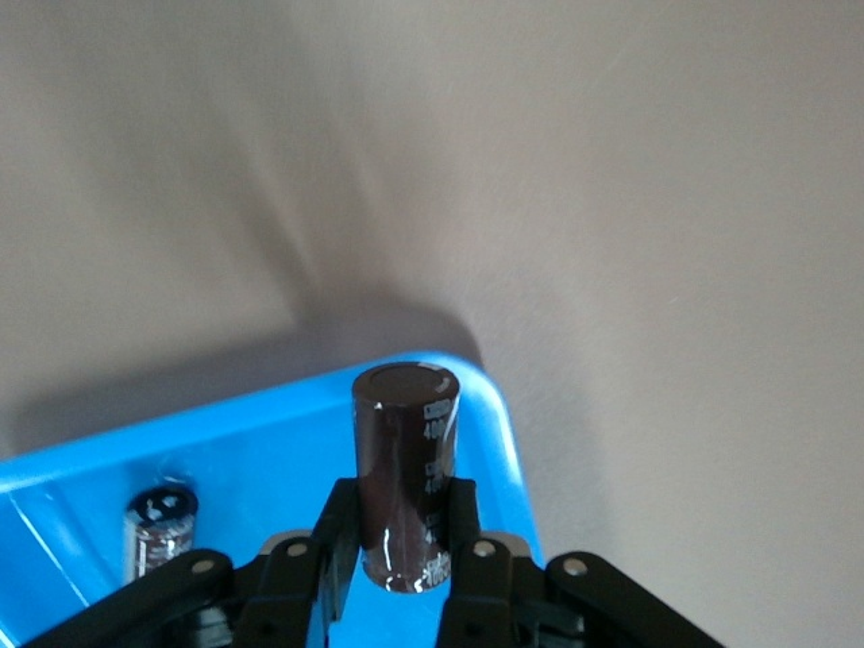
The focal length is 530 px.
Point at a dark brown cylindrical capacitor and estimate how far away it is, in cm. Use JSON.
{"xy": [407, 401], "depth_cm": 13.2}
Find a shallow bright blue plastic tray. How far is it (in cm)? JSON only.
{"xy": [262, 455], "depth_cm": 24.5}
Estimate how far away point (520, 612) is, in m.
0.11
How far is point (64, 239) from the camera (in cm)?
20.8
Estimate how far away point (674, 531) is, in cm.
28.5
